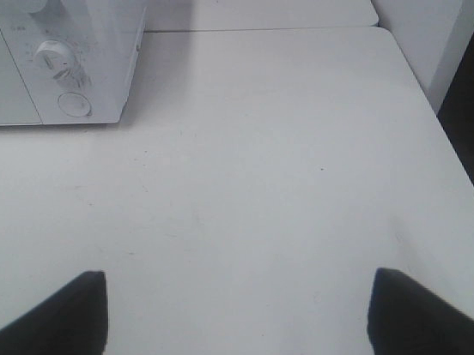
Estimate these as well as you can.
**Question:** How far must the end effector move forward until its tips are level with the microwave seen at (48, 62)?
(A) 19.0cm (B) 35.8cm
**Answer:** (B) 35.8cm

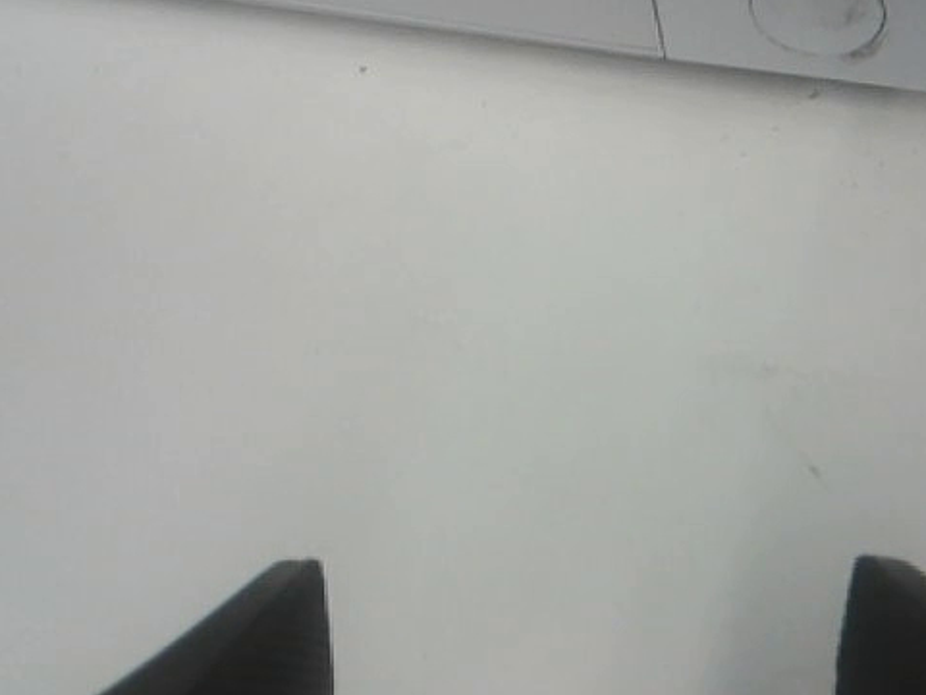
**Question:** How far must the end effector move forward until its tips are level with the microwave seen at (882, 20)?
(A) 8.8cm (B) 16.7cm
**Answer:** (B) 16.7cm

